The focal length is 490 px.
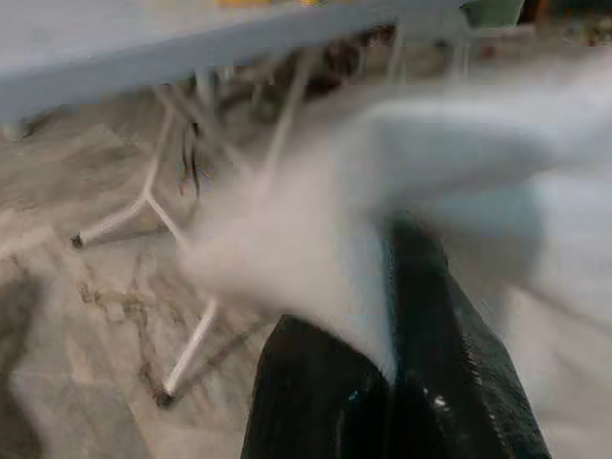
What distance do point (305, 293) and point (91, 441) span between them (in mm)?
989

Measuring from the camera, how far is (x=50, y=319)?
3.553 feet

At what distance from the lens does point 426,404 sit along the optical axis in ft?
0.18

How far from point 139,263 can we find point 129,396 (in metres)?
0.36

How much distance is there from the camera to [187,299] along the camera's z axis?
1.13m

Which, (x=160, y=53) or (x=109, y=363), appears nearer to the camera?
(x=160, y=53)

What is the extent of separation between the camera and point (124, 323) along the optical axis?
1.08 meters

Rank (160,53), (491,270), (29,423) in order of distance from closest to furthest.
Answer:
(491,270), (160,53), (29,423)

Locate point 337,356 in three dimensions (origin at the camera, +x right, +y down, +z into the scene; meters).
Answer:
(0.004, 0.015, 0.058)

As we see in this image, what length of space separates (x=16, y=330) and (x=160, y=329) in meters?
0.30

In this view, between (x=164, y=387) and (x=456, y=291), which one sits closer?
(x=456, y=291)

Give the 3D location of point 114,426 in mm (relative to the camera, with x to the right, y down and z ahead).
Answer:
(-351, 361, 915)

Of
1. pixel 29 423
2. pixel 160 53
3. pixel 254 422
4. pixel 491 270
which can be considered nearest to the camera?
pixel 254 422

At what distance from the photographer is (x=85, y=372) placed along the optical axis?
990 mm

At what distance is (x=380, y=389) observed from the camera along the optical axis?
5.8cm

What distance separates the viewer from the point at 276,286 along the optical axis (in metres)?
0.07

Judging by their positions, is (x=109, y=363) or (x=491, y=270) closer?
(x=491, y=270)

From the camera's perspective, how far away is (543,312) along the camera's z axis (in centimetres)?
9.9

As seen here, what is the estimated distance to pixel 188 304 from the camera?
3.680 ft

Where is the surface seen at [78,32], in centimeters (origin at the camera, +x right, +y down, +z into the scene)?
(-22.7, -19.7, 49.0)

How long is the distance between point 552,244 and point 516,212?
1.3cm

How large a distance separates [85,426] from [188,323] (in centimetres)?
27.0

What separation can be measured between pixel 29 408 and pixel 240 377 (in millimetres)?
390
